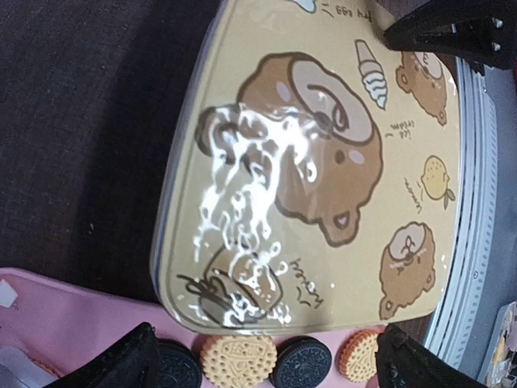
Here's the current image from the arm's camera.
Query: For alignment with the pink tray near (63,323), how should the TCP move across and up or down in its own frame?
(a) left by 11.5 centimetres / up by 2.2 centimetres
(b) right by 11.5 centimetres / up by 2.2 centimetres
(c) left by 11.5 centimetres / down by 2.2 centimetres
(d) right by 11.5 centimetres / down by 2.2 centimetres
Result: (c) left by 11.5 centimetres / down by 2.2 centimetres
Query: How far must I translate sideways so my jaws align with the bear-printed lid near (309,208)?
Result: right by 1.6 centimetres
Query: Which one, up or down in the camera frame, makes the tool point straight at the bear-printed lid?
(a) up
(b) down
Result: (a) up
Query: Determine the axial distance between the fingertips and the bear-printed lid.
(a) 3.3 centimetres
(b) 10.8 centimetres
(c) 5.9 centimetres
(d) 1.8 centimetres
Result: (a) 3.3 centimetres
